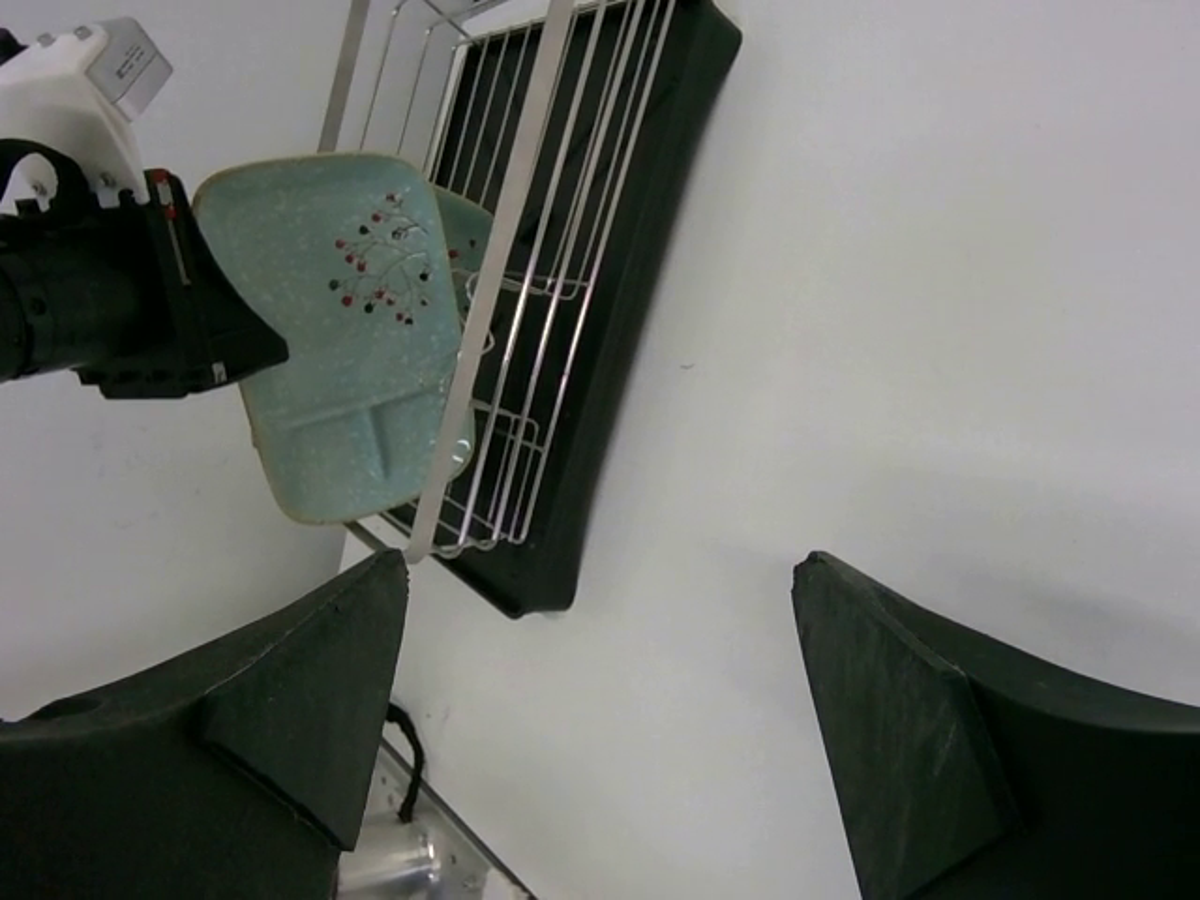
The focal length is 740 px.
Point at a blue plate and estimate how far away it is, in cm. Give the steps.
Pixel: (330, 242)
Opposite edges: (304, 158), (393, 507)
Size in pixels = √((393 − 304)² + (507 − 158)²) = 360 px
Real size ≈ 21.2 cm
Distance from the camera = focal length × real size ÷ size in pixels = 740 × 21.2 ÷ 360 = 43.6 cm
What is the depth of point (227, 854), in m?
0.079
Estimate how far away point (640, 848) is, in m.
0.437
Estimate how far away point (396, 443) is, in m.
0.473
